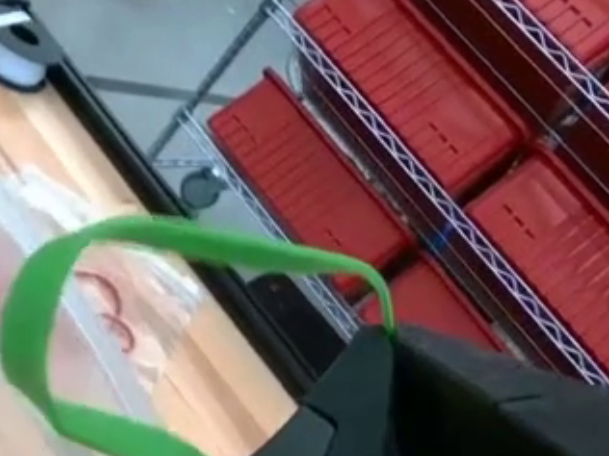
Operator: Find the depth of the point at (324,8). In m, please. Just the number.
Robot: 1.37
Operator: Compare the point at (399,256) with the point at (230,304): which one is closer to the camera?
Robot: point at (230,304)
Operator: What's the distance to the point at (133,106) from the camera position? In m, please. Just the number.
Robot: 2.23
